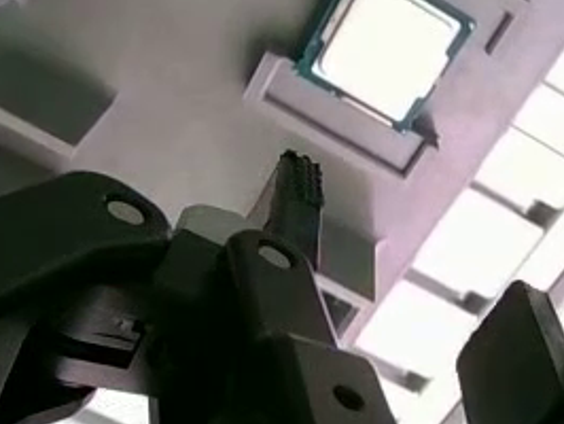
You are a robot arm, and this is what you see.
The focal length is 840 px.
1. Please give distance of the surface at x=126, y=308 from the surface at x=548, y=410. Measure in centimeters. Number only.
6.7
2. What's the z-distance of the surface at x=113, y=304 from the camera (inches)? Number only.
4.3
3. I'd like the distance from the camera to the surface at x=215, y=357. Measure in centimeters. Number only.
11.1
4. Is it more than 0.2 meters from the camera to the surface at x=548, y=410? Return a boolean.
False
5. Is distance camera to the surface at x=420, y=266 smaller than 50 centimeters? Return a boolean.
True
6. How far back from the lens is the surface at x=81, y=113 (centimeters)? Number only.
25.4
